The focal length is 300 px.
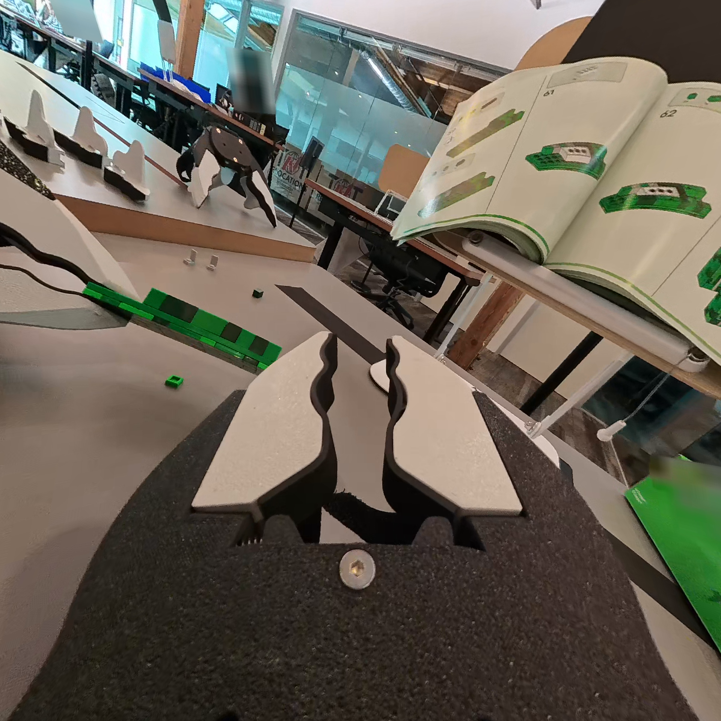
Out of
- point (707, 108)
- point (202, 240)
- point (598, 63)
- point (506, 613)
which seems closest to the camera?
point (506, 613)

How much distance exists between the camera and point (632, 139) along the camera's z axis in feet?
0.830

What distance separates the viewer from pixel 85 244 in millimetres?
148

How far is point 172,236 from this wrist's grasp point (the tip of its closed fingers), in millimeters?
363

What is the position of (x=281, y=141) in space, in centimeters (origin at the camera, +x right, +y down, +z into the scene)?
(-80.6, -222.9, 308.3)

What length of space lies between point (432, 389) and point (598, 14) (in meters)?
0.417

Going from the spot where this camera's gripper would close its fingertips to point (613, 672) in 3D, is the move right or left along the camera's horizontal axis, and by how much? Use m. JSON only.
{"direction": "right", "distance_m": 0.033}

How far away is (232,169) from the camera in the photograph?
0.508 meters

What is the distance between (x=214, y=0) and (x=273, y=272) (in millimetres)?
7462

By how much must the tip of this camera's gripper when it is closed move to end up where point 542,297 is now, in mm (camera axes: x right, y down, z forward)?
(171, -49, 141)

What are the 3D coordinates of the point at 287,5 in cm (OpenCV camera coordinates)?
(-101.8, -492.3, 419.4)

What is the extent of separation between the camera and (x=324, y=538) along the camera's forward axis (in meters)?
0.163

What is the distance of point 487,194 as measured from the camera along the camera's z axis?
0.812ft

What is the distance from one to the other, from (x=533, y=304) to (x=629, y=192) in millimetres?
3469

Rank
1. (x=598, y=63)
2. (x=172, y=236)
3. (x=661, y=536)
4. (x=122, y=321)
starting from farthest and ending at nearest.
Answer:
1. (x=172, y=236)
2. (x=661, y=536)
3. (x=598, y=63)
4. (x=122, y=321)

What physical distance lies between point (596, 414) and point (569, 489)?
4.148 metres

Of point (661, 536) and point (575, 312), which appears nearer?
point (575, 312)

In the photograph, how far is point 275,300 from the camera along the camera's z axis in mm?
381

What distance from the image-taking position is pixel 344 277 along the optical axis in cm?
326.0

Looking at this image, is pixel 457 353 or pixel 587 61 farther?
pixel 457 353

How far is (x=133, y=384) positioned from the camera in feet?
0.618

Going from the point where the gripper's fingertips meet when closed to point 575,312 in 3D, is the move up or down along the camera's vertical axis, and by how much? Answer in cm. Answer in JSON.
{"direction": "up", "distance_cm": 3.3}

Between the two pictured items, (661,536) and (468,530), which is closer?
(468,530)

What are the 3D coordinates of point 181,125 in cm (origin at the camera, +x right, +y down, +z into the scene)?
(-173.9, -228.7, 294.0)

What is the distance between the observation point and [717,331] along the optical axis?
8.51 inches

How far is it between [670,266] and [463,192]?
0.163m

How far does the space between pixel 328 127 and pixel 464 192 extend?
5299mm
